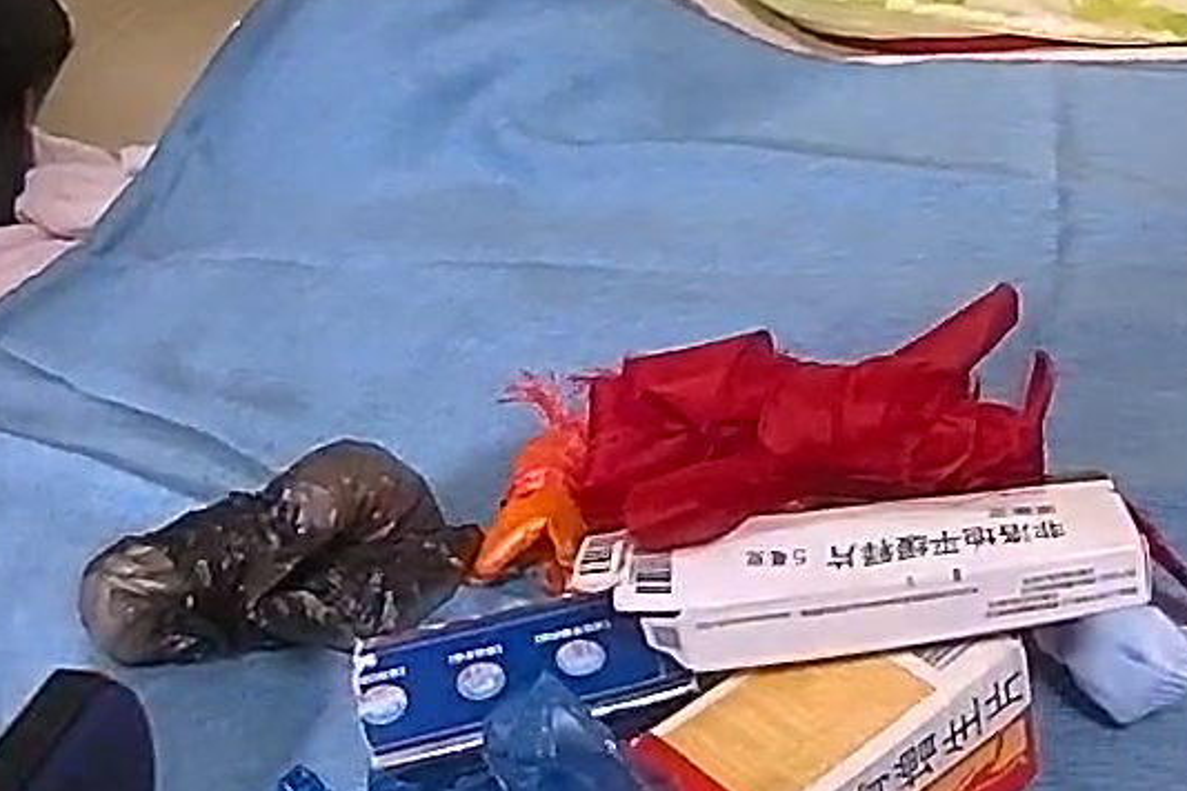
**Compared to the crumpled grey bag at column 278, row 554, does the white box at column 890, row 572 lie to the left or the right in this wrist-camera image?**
right

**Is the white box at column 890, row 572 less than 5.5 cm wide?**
yep

